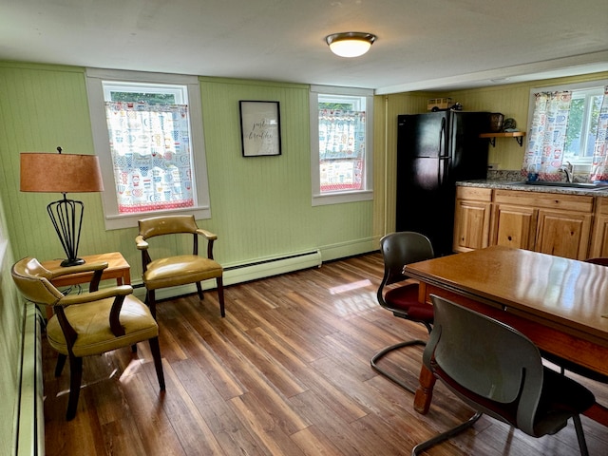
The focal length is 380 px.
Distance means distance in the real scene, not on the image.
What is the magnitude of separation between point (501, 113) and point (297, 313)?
3.45 metres

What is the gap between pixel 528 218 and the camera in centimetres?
394

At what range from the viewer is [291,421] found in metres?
2.00

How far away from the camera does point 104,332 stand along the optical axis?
6.78ft

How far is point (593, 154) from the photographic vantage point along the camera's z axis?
3.88 meters

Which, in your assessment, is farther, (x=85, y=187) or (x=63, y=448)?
(x=85, y=187)

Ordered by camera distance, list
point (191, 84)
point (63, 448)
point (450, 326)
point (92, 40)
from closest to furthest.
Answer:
point (450, 326), point (63, 448), point (92, 40), point (191, 84)

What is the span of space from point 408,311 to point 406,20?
1.62 meters

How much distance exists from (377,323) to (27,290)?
2.35 m

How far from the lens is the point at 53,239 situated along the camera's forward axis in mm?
3135

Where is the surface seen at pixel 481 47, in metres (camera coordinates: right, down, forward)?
(1.25, -1.28, 2.70)

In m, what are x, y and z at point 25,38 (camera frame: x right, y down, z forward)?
(-1.65, -1.12, 2.25)

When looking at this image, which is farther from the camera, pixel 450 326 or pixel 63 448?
pixel 63 448

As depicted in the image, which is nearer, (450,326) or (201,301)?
(450,326)

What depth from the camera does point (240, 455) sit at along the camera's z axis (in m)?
1.78

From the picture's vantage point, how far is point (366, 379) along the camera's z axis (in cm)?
235

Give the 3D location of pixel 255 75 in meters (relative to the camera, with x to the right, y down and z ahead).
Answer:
(-0.46, -1.44, 3.60)

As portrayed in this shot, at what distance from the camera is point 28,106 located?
115 inches

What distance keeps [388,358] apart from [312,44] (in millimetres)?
2158

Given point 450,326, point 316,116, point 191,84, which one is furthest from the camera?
point 316,116

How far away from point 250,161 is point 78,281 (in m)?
1.99

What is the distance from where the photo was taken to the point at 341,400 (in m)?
2.16

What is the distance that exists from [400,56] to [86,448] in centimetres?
316
